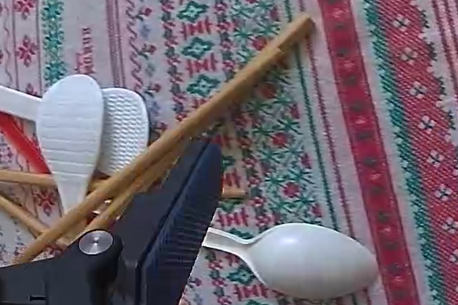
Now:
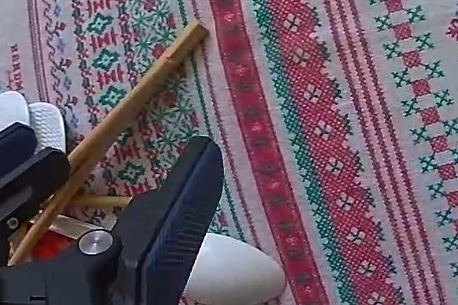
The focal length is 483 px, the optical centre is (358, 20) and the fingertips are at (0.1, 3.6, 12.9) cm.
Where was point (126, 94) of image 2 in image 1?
[220, 83]
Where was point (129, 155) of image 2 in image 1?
[218, 145]
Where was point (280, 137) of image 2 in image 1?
[384, 130]
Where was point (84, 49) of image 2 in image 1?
[172, 36]
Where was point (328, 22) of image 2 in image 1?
[436, 24]
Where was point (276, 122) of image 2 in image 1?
[380, 116]
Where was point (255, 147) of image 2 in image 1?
[359, 139]
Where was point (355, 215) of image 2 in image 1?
[451, 206]
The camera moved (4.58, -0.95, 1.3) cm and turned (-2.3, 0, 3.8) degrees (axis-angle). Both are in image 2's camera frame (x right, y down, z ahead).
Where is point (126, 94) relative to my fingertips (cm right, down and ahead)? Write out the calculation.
Same point in image 1: (220, 83)
Lens distortion: too large to triangulate
Estimated depth ~ 20.5 cm
Right of the camera ~ -10.8 cm
Down from the camera ~ 3.4 cm
Offset = (right, down, depth) - fingertips = (-10.8, 3.4, 20.5) - (0.1, 3.6, 12.9) = (-10.9, -0.2, 7.6) cm
Between the fingers? no
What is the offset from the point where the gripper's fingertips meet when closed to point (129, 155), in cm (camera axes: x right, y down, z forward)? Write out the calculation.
Same point in image 1: (218, 145)
Lens distortion: too large to triangulate
Estimated depth ~ 20.0 cm
Right of the camera ~ -10.6 cm
Down from the camera ~ 6.2 cm
Offset = (right, down, depth) - fingertips = (-10.6, 6.2, 20.0) - (0.1, 3.6, 12.9) = (-10.7, 2.6, 7.1) cm
Between the fingers? no
